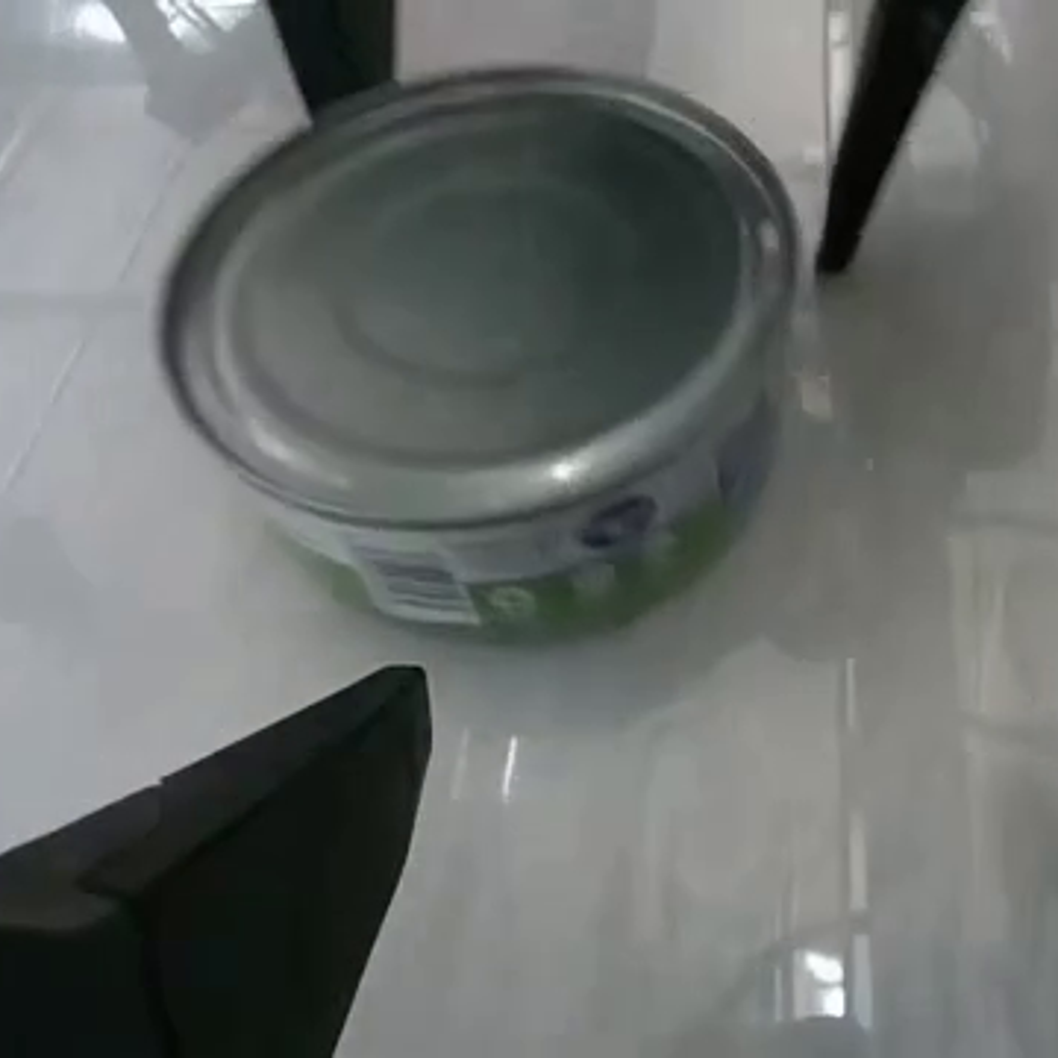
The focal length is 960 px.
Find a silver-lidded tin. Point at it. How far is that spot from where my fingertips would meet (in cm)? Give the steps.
Where the fingertips would meet: at (757, 705), depth ≈ 11.0 cm
Silver-lidded tin: at (480, 283), depth ≈ 12.6 cm
Ahead = object depth - fingertip depth = 12.6 - 11.0 = 1.6 cm
Right of the fingertips ≈ -3.5 cm
Down from the fingertips ≈ -5.3 cm
Distance = sqrt(ahead^2 + right^2 + down^2) = sqrt(1.6^2 + (-3.5)^2 + (-5.3)^2) = 6.5 cm
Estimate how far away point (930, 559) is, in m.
0.137
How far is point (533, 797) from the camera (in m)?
0.122
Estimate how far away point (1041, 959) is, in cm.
10.9
